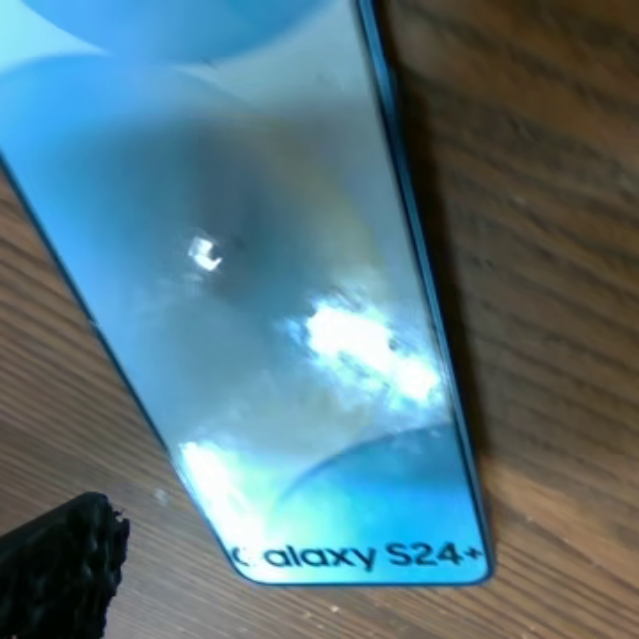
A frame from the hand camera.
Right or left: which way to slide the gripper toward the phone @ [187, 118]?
Pretty sure it's left.
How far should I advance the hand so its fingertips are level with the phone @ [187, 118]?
Roughly 31 millimetres.
